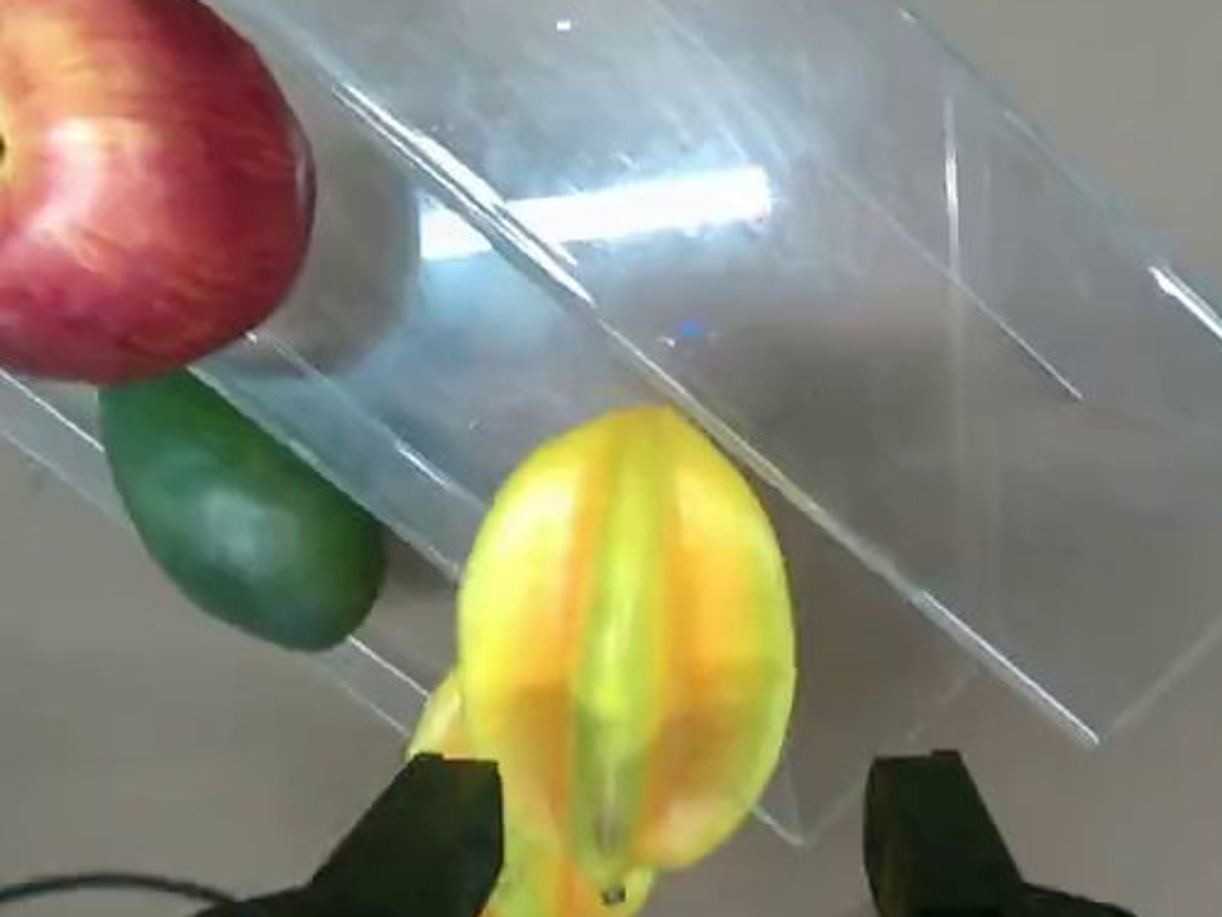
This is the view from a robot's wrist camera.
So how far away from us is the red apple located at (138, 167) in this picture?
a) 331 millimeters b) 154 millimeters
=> b)
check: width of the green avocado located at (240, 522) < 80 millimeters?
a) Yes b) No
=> a)
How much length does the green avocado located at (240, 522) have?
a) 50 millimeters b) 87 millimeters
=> b)
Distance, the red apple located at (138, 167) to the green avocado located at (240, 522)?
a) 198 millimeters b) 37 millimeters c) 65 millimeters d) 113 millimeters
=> d)
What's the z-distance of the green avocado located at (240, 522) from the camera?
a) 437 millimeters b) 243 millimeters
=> b)
